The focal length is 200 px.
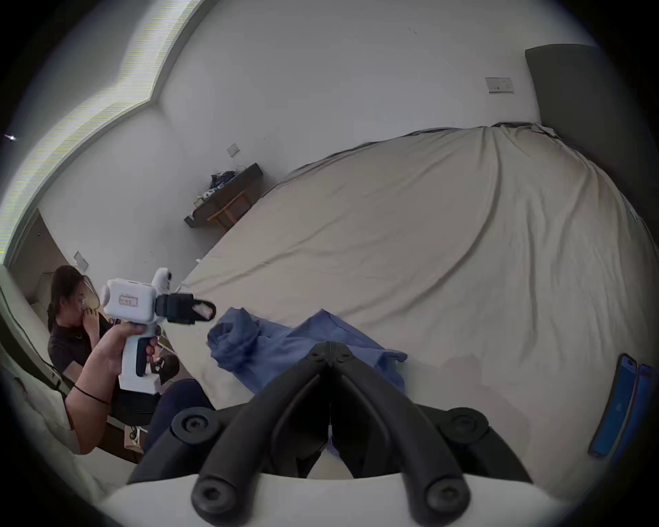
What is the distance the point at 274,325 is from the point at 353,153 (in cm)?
116.4

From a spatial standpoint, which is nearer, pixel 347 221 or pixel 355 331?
pixel 355 331

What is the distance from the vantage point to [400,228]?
41.9cm

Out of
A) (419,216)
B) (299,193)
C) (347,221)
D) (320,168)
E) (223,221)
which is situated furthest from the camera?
(223,221)

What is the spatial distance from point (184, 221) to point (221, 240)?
130.3 centimetres

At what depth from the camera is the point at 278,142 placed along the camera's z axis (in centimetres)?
137.6

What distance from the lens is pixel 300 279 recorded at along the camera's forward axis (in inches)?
17.79

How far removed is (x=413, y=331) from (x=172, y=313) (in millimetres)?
379

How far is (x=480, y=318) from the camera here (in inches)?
8.29

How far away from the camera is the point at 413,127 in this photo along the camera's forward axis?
0.944 meters

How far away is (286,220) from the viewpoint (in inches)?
30.09

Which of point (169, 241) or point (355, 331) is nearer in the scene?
point (355, 331)

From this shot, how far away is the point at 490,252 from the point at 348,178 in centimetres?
67.2

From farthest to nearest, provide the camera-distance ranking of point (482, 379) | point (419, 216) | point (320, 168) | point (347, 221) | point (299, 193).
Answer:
1. point (320, 168)
2. point (299, 193)
3. point (347, 221)
4. point (419, 216)
5. point (482, 379)

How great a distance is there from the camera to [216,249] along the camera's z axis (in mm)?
1008

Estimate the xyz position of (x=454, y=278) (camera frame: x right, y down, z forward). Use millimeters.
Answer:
(202, 23, 274)

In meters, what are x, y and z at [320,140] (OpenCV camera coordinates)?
(-0.063, -0.910, 1.257)

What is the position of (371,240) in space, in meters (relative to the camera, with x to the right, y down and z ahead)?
(0.096, -0.054, 0.438)

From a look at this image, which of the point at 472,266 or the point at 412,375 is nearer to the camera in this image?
the point at 412,375

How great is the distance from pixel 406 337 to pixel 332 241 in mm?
319

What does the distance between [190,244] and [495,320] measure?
2.538m

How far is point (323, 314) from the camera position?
0.323 meters

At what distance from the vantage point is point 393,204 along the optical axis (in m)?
0.502
